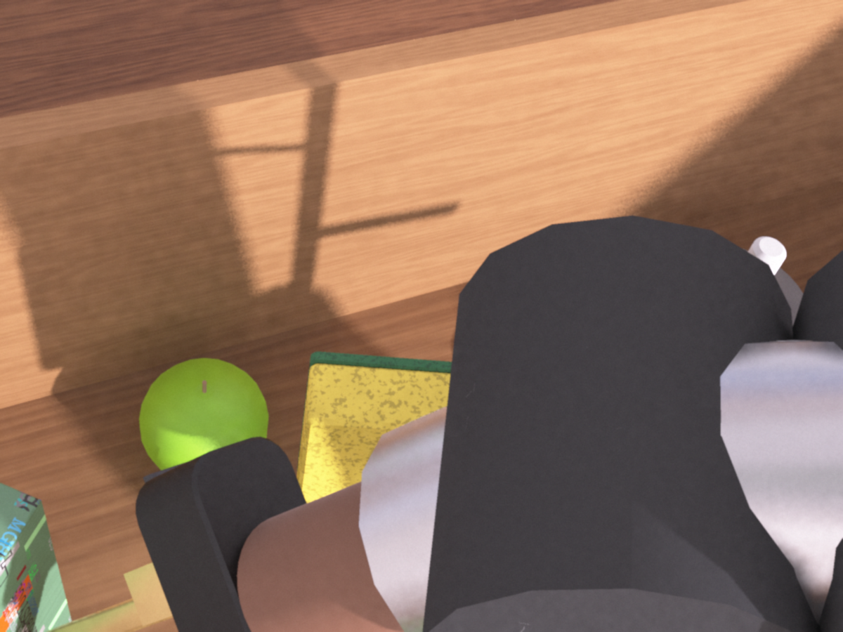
**Checking: how far is point <548, 124> from my camera right now?**
About 73.9 cm.

**What distance separates point <608, 240> from the camera?**
It's about 34.9 cm away.

**In terms of distance from the camera, by what margin does point <252, 404> exceed point <346, 537>?**
31.1 cm.

**Please estimate how far point <305, 215> lies from point <244, 392>.**
roughly 11.1 cm

**Checking: how far is point <244, 392> from my camera right now?**
Roughly 70.4 cm from the viewpoint.

